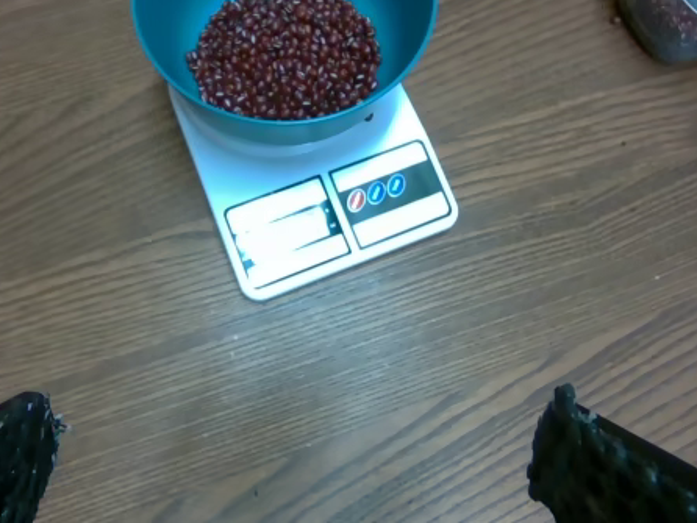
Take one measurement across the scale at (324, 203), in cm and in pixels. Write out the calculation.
Actual size ≈ 15.1 cm
Edge pixels: (208, 198), (419, 120)
Size in pixels = √((419 − 208)² + (198 − 120)²) = 225 px
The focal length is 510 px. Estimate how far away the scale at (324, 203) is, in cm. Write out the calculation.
Depth = focal length × actual size / size in pixels = 510 × 15.1 / 225 = 34.2 cm
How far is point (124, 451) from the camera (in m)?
0.31
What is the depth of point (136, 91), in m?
0.37
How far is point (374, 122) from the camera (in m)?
0.34
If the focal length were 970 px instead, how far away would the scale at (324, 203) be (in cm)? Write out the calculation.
Depth = focal length × actual size / size in pixels = 970 × 15.1 / 225 = 65.1 cm
